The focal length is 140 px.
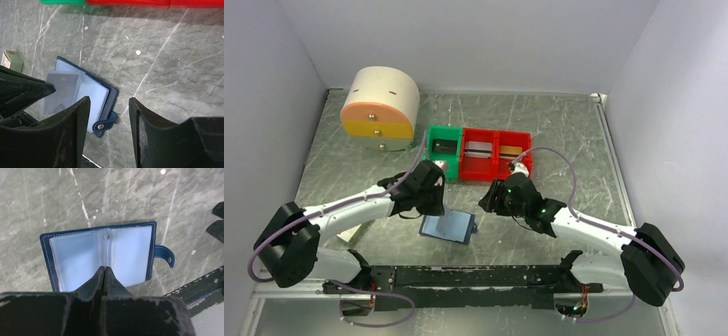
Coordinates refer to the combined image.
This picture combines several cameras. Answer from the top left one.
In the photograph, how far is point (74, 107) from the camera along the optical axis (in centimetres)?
11.0

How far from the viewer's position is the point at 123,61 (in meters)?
0.212

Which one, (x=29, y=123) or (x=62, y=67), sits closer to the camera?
(x=62, y=67)

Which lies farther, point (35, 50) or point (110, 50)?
point (35, 50)

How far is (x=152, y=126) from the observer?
0.065 meters

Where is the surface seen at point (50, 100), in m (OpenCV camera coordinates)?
(-0.112, 0.030, 0.240)

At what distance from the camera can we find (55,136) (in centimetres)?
6.4

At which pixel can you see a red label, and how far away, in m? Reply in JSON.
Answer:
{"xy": [12, 52], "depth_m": 0.397}

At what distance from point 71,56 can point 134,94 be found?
154 millimetres

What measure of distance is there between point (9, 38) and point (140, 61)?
447 millimetres

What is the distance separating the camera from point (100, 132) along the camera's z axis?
250 mm

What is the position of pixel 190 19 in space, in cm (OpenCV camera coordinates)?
(8.8, -7.3, 15.7)

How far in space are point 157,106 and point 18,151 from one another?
0.173m

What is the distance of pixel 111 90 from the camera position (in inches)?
8.83

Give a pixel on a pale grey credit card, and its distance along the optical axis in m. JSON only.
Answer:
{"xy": [61, 91], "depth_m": 0.244}

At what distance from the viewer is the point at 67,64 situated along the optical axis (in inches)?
11.00

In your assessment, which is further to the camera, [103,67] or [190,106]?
[103,67]

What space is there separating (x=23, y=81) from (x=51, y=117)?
0.134 meters

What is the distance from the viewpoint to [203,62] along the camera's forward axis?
0.155 m
